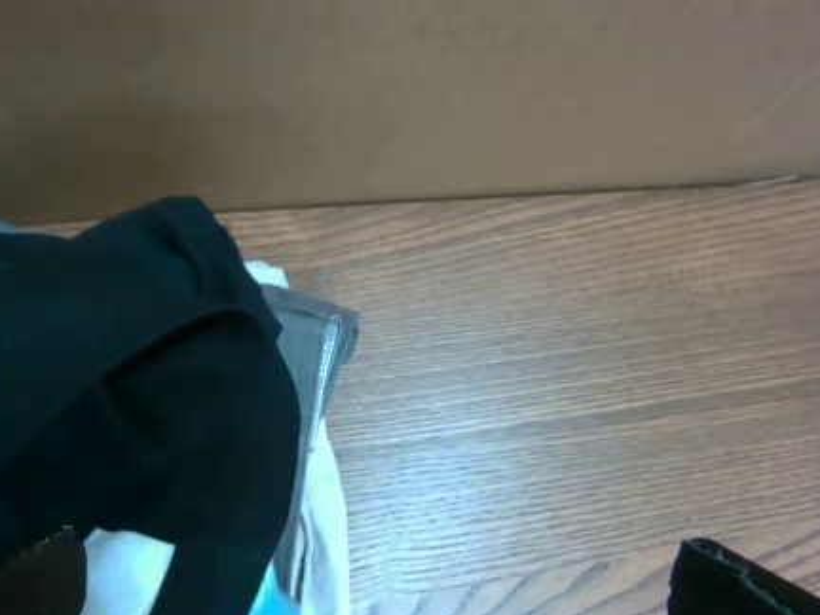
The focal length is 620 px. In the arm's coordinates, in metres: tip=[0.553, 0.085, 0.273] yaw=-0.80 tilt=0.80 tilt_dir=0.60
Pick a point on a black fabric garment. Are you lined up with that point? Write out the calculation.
Black fabric garment: at (31, 380)
Going straight down, the gripper lands at: (301, 556)
Offset right in the image ≈ -0.080 m
Offset up in the image ≈ 0.043 m
Image right, in the arm's axes = (cos(yaw), sin(yaw)) = (cos(-0.80), sin(-0.80)) = (0.697, -0.717)
Image up, in the arm's axes = (-sin(yaw), cos(yaw)) = (0.717, 0.697)
Move = offset right × image right + offset up × image up = -0.080 × (0.697, -0.717) + 0.043 × (0.717, 0.697) = (-0.025, 0.087) m
New position = tip + move = (0.553, 0.085) + (-0.025, 0.087) = (0.528, 0.172) m
Distance to move = √((-0.025)² + 0.087²) = 0.091 m
Lined up (within 0.02 m)? 0.091 ≥ 0.02, so no
